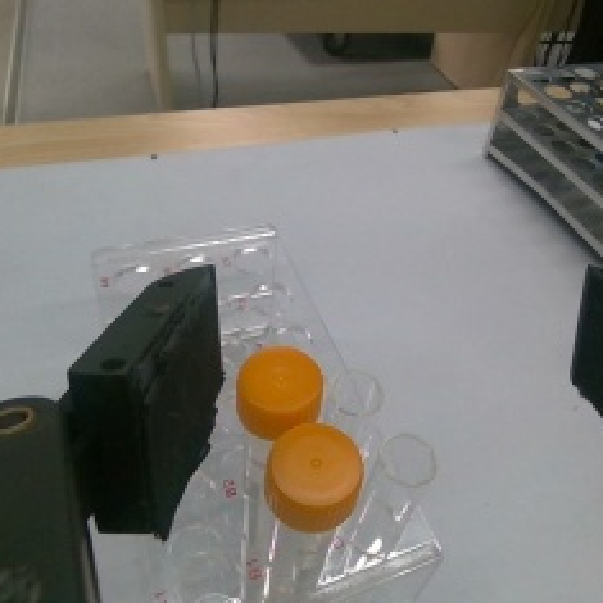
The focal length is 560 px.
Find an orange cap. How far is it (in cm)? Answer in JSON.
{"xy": [311, 468], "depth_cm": 11.6}
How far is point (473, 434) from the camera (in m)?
0.267
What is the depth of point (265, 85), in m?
1.995
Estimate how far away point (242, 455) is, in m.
0.172
